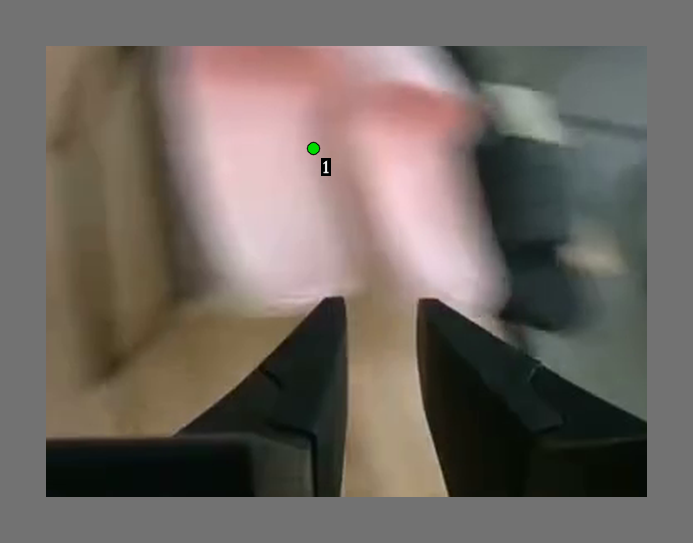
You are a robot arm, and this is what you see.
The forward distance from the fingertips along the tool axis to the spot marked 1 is 219 millimeters.
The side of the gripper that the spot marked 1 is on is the left.
